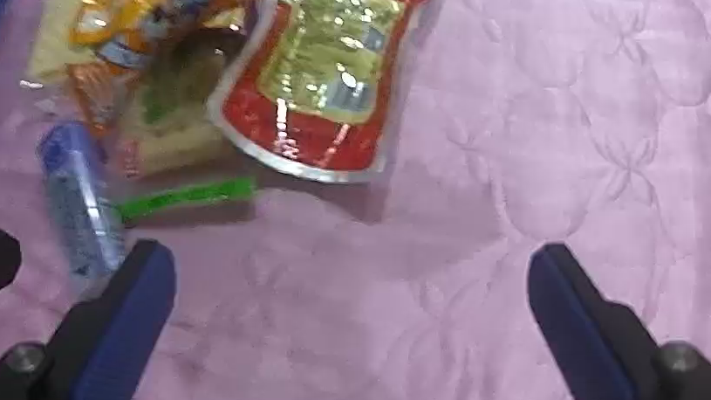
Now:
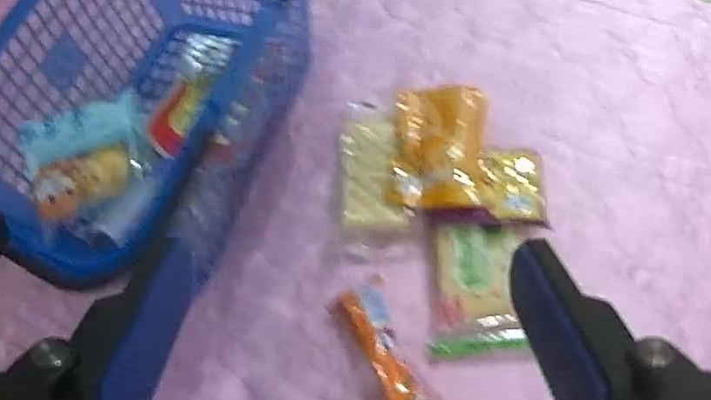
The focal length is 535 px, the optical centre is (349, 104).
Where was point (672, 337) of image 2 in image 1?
[475, 175]
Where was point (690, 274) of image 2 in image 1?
[499, 84]
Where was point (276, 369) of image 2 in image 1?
out of view
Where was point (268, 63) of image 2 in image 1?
out of view
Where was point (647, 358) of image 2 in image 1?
on the gripper
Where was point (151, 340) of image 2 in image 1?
on the gripper
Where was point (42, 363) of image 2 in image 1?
on the gripper
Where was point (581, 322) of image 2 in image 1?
on the gripper
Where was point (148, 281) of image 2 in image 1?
on the gripper
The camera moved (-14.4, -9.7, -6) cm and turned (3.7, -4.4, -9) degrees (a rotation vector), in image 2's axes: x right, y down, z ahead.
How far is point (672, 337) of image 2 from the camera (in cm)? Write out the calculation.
Match in image 1: (475, 175)
Lens distortion: too large to triangulate
Depth by eye ≈ 27.3 cm
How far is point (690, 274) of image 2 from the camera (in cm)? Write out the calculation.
Match in image 1: (499, 84)
Lens distortion: too large to triangulate
Depth by eye ≈ 29.5 cm
